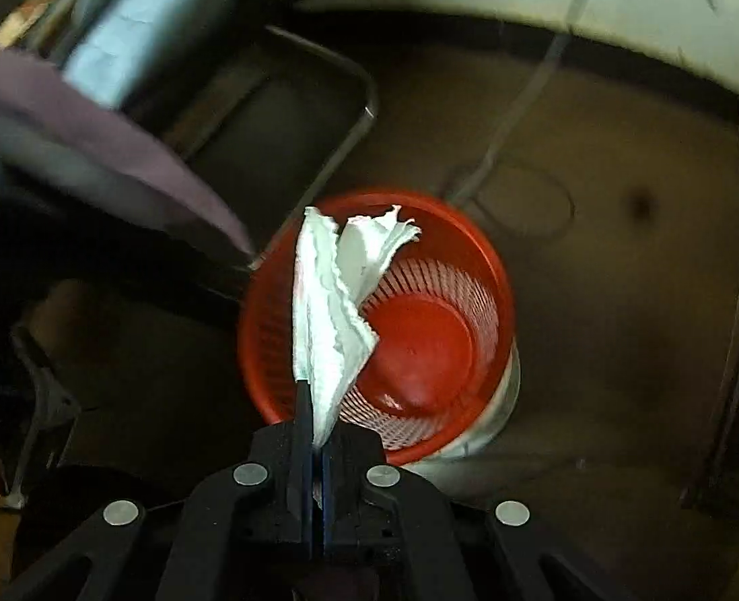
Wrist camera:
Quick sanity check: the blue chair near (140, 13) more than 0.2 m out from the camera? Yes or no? yes
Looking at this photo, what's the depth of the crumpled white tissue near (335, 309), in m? around 0.112 m
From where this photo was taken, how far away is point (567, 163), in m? around 0.708 m
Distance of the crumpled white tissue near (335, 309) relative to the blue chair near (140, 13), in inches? around 22.5 in
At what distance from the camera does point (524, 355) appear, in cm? around 65.0 cm
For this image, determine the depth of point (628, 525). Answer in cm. around 51.0 cm
